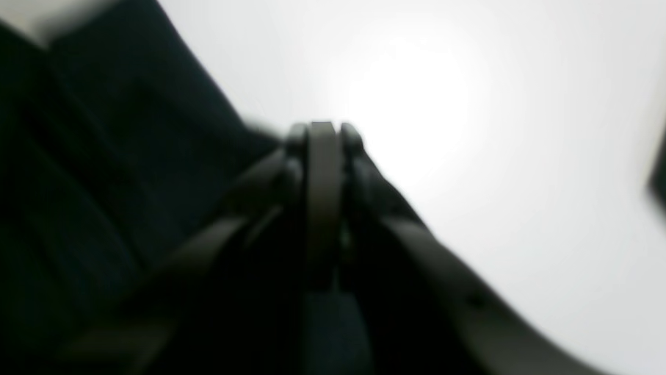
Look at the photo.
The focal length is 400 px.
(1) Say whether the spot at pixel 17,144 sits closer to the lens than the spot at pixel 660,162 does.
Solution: yes
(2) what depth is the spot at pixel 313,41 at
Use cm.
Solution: roughly 16.9 cm
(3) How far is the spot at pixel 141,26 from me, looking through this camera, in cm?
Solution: roughly 15.8 cm
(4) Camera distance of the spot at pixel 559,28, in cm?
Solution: roughly 18.9 cm
